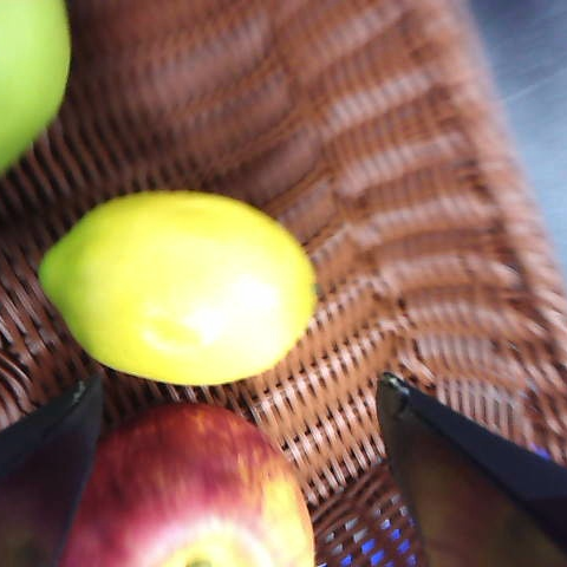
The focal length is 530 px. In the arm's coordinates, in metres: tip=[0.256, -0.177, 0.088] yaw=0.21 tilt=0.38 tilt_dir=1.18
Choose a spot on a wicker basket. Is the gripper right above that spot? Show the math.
Wicker basket: at (385, 177)
Where the gripper would land: (226, 375)
Gap right in the picture ≈ 0.063 m
Gap up in the picture ≈ 0.061 m
Picture right, in the arm's axes = (cos(yaw), sin(yaw)) = (cos(0.21), sin(0.21)) = (0.978, 0.208)
Picture up, in the arm's axes = (-sin(yaw), cos(yaw)) = (-0.208, 0.978)
Move = gap right × picture right + gap up × picture up = 0.063 × (0.978, 0.208) + 0.061 × (-0.208, 0.978) = (0.049, 0.073) m
Target = tip + move = (0.256, -0.177) + (0.049, 0.073) = (0.305, -0.104) m
Length of the move = √(0.049² + 0.073²) = 0.088 m
Lined up (within 0.02 m)? 0.088 ≥ 0.02, so no
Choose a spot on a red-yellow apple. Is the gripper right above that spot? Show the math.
Red-yellow apple: at (191, 489)
Where the gripper would land: (226, 375)
Gap right in the picture ≈ -0.012 m
Gap up in the picture ≈ -0.026 m
Picture right, in the arm's axes = (cos(yaw), sin(yaw)) = (cos(0.21), sin(0.21)) = (0.978, 0.208)
Picture up, in the arm's axes = (-sin(yaw), cos(yaw)) = (-0.208, 0.978)
Move = gap right × picture right + gap up × picture up = -0.012 × (0.978, 0.208) + (-0.026) × (-0.208, 0.978) = (-0.006, -0.028) m
Target = tip + move = (0.256, -0.177) + (-0.006, -0.028) = (0.250, -0.205) m
Length of the move = √((-0.006)² + (-0.028)²) = 0.029 m
Lined up (within 0.02 m)? 0.029 ≥ 0.02, so no
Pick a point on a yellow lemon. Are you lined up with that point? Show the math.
Yellow lemon: at (180, 288)
Where the gripper would land: (226, 375)
Gap right in the picture ≈ -0.014 m
Gap up in the picture ≈ 0.025 m
Picture right, in the arm's axes = (cos(yaw), sin(yaw)) = (cos(0.21), sin(0.21)) = (0.978, 0.208)
Picture up, in the arm's axes = (-sin(yaw), cos(yaw)) = (-0.208, 0.978)
Move = gap right × picture right + gap up × picture up = -0.014 × (0.978, 0.208) + 0.025 × (-0.208, 0.978) = (-0.019, 0.022) m
Target = tip + move = (0.256, -0.177) + (-0.019, 0.022) = (0.237, -0.155) m
Length of the move = √((-0.019)² + 0.022²) = 0.029 m
Lined up (within 0.02 m)? 0.029 ≥ 0.02, so no
